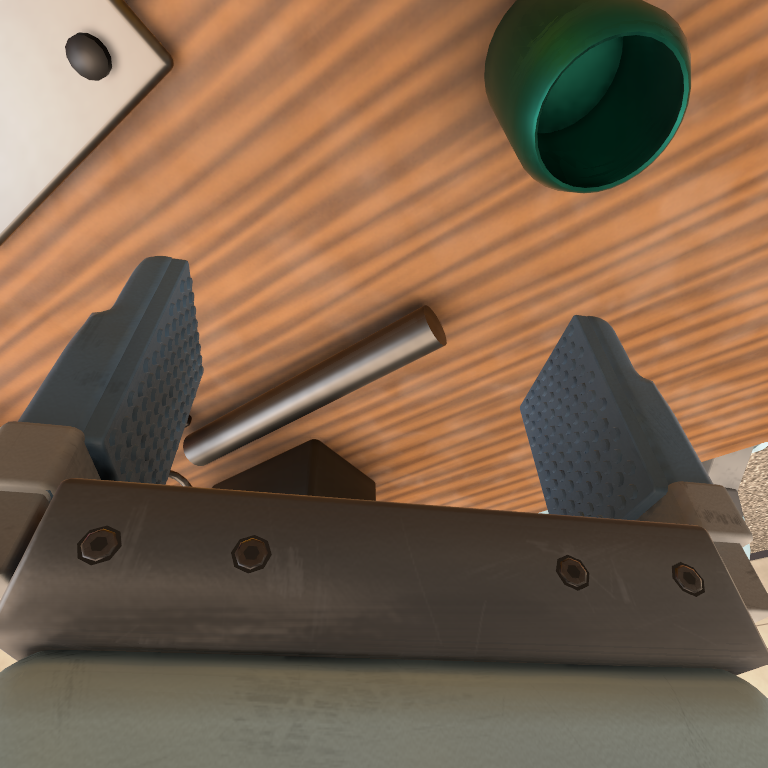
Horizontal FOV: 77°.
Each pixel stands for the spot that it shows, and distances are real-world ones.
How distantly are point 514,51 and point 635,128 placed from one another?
5.8 centimetres

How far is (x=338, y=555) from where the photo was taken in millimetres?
62

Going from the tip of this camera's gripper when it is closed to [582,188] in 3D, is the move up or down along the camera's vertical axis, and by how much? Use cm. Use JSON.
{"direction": "up", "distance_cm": 6.2}

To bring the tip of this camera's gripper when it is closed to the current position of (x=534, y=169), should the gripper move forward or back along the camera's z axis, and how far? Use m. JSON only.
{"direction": "forward", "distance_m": 0.046}

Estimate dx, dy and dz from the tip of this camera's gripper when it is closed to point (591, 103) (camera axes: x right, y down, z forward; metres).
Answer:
(0.096, -0.117, 0.088)

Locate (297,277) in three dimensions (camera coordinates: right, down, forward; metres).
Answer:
(-0.052, -0.063, 0.287)

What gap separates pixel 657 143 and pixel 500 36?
0.076 meters

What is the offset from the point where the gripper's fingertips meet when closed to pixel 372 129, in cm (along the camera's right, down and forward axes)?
(-0.4, -11.0, 9.7)

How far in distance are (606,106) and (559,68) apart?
0.079 meters

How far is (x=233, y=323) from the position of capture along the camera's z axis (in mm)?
311

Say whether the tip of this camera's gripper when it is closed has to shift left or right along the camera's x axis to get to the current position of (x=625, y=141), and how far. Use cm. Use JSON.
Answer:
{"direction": "right", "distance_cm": 9.8}

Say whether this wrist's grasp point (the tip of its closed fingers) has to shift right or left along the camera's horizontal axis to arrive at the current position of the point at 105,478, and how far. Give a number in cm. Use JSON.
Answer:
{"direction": "left", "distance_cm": 4.6}

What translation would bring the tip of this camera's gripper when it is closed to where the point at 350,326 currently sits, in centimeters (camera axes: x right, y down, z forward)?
(-2.1, -2.7, 18.4)

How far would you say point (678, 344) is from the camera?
33.3 centimetres

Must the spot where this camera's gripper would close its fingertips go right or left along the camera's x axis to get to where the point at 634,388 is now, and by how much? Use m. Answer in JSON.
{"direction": "right", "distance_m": 0.056}

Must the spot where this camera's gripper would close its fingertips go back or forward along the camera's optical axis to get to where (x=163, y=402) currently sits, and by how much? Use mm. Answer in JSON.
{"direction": "back", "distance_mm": 28}

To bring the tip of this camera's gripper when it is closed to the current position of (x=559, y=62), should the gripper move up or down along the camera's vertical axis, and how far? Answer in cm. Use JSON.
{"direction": "up", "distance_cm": 9.0}

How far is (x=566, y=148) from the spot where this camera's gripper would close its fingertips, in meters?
0.150

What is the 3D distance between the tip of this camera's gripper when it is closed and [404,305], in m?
0.178

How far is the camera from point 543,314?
12.27 inches
